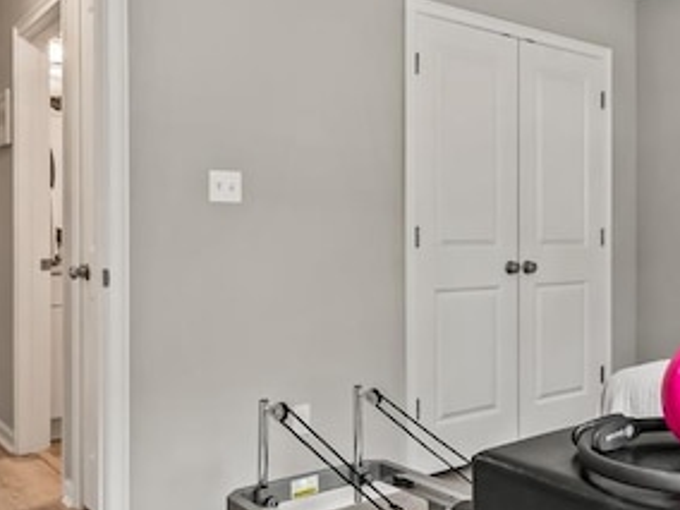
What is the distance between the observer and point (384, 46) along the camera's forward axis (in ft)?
11.2

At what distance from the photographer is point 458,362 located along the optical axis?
12.1ft

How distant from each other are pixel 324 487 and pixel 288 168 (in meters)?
1.30

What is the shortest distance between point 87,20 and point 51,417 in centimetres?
217

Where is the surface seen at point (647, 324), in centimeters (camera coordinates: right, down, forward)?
(170, 39, 433)

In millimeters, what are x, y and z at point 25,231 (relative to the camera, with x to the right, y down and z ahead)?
(-1515, -127, 4388)

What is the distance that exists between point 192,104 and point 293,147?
411mm

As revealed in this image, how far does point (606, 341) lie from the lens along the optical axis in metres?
4.33

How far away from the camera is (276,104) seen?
315 centimetres

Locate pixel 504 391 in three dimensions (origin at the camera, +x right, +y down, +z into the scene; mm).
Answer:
(794, 655, 3873)

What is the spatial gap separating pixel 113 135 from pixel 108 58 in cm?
25

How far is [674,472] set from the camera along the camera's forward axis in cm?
95

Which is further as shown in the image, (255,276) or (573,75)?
(573,75)

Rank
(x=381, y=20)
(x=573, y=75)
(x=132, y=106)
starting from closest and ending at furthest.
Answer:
(x=132, y=106) < (x=381, y=20) < (x=573, y=75)

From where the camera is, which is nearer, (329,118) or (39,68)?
(329,118)

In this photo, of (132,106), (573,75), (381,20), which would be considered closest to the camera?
(132,106)

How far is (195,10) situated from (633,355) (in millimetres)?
2927

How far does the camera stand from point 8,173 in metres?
4.59

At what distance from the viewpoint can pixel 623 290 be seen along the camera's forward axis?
436 cm

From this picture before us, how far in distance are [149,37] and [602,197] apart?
248 centimetres

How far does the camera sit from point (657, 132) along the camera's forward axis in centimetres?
424

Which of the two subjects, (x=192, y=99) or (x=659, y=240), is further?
(x=659, y=240)

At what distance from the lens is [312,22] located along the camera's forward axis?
10.6 feet
